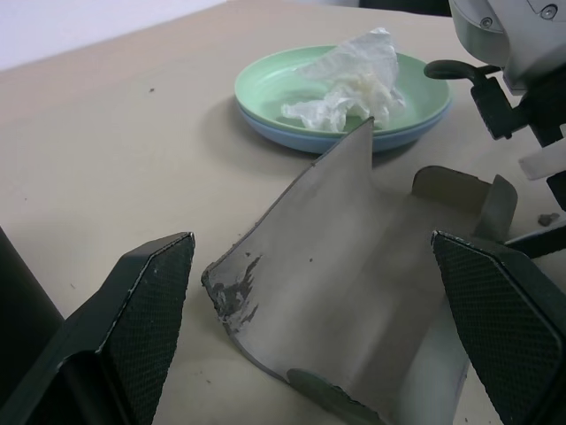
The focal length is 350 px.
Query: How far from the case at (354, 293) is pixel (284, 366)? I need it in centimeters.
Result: approx. 5.2 cm
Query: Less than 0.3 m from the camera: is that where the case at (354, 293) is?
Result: yes
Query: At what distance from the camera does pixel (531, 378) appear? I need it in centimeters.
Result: approx. 6.2 cm
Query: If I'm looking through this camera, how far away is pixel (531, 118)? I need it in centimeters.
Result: approx. 14.3 cm
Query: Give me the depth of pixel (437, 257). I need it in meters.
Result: approx. 0.102 m
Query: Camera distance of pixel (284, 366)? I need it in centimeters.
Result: approx. 15.0 cm
